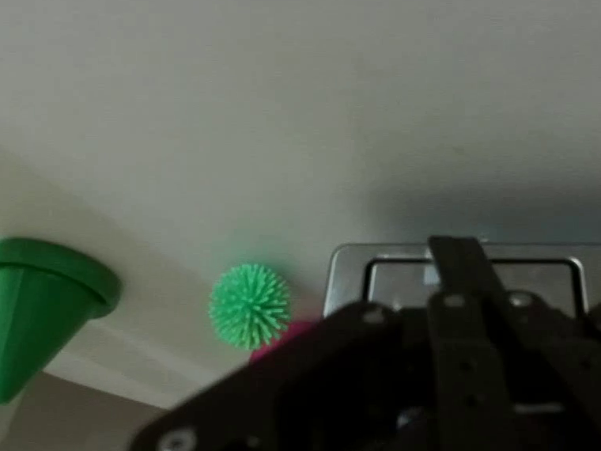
Would a 7cm slot accommodate the green spiky ball near <251, 315> widthwise?
Answer:
Yes.
Guess how far the green spiky ball near <251, 315> is from the lens. Give it in centimetres. Just the number.
Answer:
25.7
